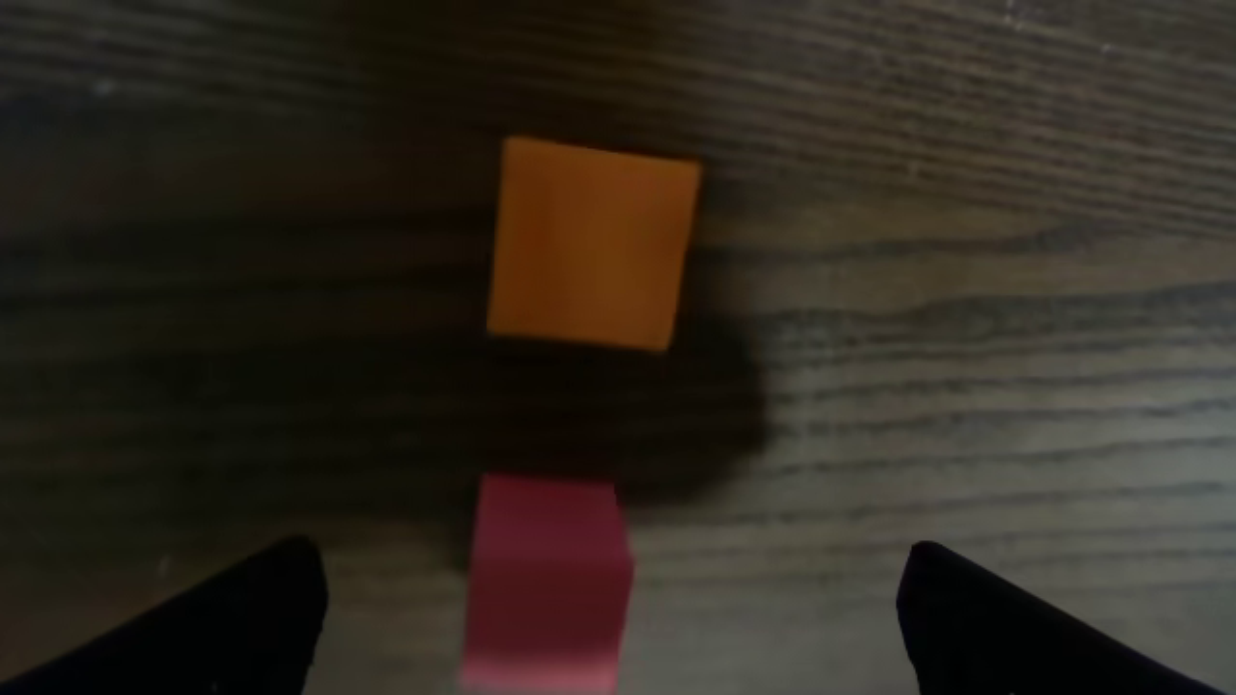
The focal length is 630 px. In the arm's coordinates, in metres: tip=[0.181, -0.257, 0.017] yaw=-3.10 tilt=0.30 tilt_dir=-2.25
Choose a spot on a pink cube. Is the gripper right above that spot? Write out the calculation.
Pink cube: at (547, 578)
Going straight down, the gripper lands at: (606, 580)
Error right in the image ≈ -0.009 m
Error up in the image ≈ 0.002 m
Image right, in the arm's axes = (cos(yaw), sin(yaw)) = (cos(-3.10), sin(-3.10)) = (-0.999, -0.042)
Image up, in the arm's axes = (-sin(yaw), cos(yaw)) = (0.042, -0.999)
Move = error right * image right + error up * image up = -0.009 * (-0.999, -0.042) + 0.002 * (0.042, -0.999) = (0.009, -0.002) m
Goal = tip + move = (0.181, -0.257) + (0.009, -0.002) = (0.190, -0.259) m
Distance to move = sqrt(0.009^2 + (-0.002)^2) = 0.009 m
Lined up (within 0.02 m)? 0.009 < 0.02, so yes
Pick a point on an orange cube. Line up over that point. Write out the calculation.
Orange cube: at (588, 244)
Going straight down, the gripper lands at: (606, 580)
Error right in the image ≈ -0.003 m
Error up in the image ≈ 0.051 m
Image right, in the arm's axes = (cos(yaw), sin(yaw)) = (cos(-3.10), sin(-3.10)) = (-0.999, -0.042)
Image up, in the arm's axes = (-sin(yaw), cos(yaw)) = (0.042, -0.999)
Move = error right * image right + error up * image up = -0.003 * (-0.999, -0.042) + 0.051 * (0.042, -0.999) = (0.005, -0.051) m
Goal = tip + move = (0.181, -0.257) + (0.005, -0.051) = (0.186, -0.308) m
Distance to move = sqrt(0.005^2 + (-0.051)^2) = 0.051 m
Lined up before the move (within 0.02 m)? 0.051 >= 0.02, so no
